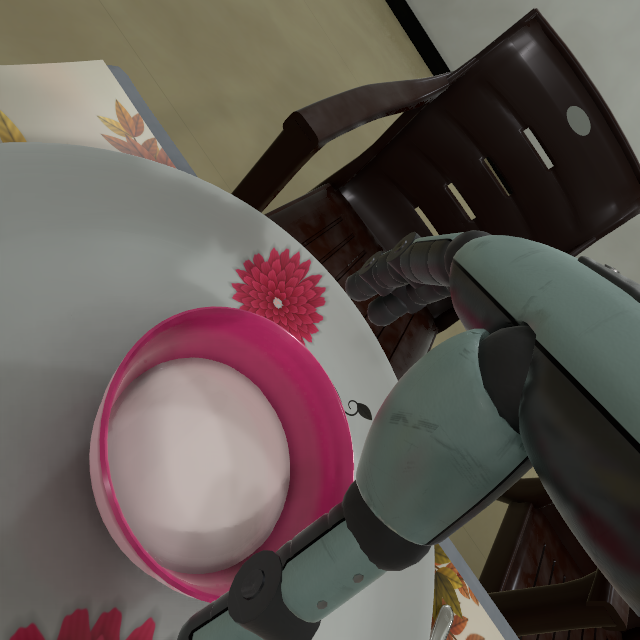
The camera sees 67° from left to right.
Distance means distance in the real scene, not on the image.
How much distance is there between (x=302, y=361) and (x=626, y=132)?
3.23m

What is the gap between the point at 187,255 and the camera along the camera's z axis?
10.11 inches

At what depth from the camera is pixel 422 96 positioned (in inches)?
33.41

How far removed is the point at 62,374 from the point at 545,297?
18.1 centimetres

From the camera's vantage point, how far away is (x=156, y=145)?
27.8 cm

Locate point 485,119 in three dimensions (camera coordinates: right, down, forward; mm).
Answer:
(314, -380, 917)

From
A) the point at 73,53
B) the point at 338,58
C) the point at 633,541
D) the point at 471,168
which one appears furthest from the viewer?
the point at 338,58

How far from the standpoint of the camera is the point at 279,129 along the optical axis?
1.70 metres

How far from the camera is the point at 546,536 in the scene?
3.386 ft

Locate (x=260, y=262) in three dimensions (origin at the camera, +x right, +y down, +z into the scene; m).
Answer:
(-0.035, -0.034, 0.286)

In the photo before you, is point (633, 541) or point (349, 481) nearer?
point (633, 541)

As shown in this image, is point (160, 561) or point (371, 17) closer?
point (160, 561)

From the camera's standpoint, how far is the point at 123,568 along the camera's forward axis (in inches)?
7.06

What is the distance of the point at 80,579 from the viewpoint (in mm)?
169

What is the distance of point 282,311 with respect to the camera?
0.943 feet

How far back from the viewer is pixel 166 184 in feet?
0.82

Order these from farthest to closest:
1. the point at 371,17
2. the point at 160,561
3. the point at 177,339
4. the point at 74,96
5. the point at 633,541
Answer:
the point at 371,17
the point at 74,96
the point at 177,339
the point at 160,561
the point at 633,541

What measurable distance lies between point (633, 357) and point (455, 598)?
0.29m

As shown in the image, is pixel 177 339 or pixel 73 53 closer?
pixel 177 339

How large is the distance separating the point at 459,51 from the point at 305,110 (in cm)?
285.3

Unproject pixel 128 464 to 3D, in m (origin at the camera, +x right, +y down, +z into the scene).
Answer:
(-0.067, 0.051, 0.171)

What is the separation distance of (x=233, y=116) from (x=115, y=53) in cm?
37.4

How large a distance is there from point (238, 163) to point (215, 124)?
0.457 ft
